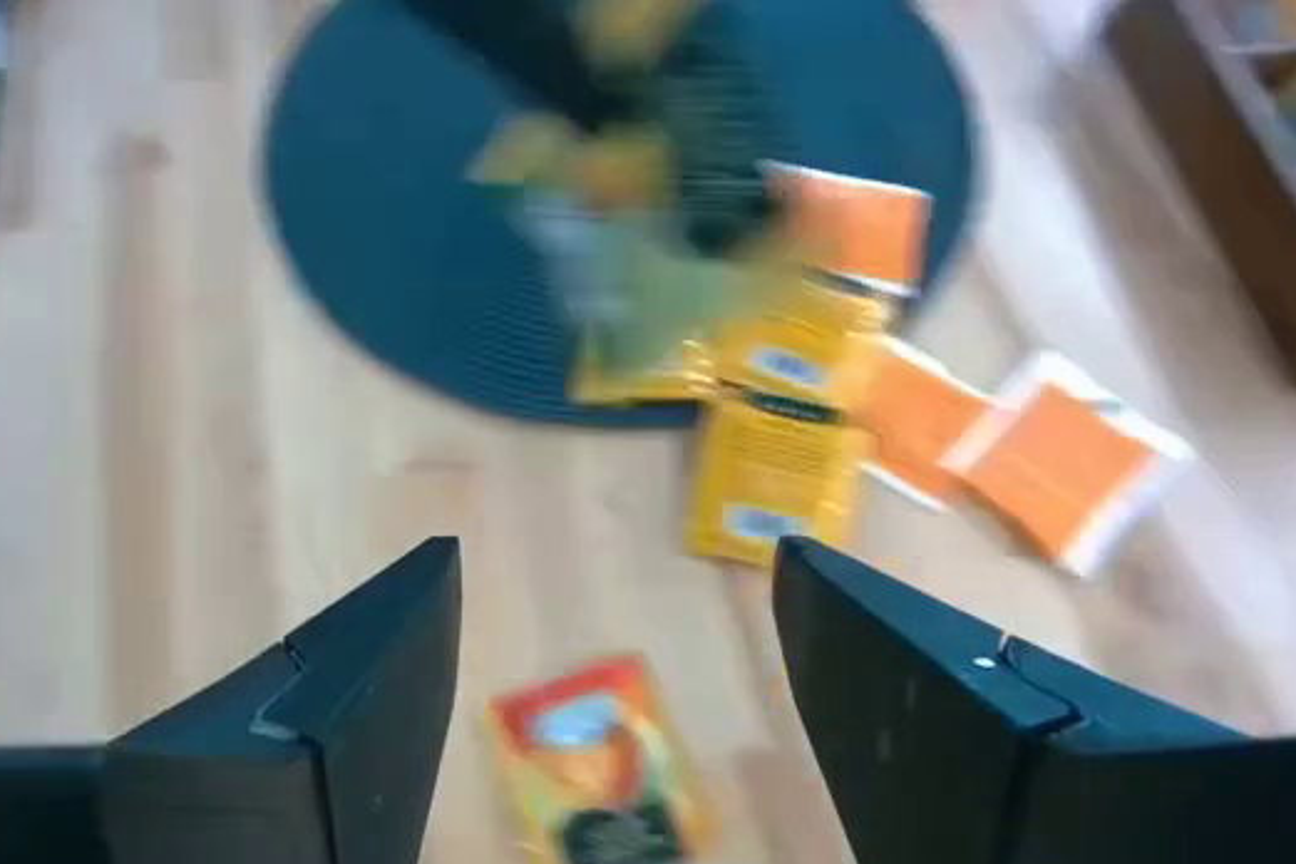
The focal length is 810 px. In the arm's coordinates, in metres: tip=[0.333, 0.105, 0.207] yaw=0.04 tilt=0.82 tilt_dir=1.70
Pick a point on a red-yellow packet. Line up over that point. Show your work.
Red-yellow packet: pixel (602, 763)
Spot straight below the gripper: (643, 739)
Gap right in the picture ≈ -0.015 m
Gap up in the picture ≈ -0.008 m
Picture right, in the arm's axes = (cos(yaw), sin(yaw)) = (cos(0.04), sin(0.04)) = (0.999, 0.040)
Picture up, in the arm's axes = (-sin(yaw), cos(yaw)) = (-0.040, 0.999)
Move = gap right × picture right + gap up × picture up = -0.015 × (0.999, 0.040) + (-0.008) × (-0.040, 0.999) = (-0.015, -0.009) m
Goal = tip + move = (0.333, 0.105) + (-0.015, -0.009) = (0.318, 0.096) m
Length of the move = √((-0.015)² + (-0.009)²) = 0.017 m
Lined up already (within 0.02 m)? 0.017 < 0.02, so yes
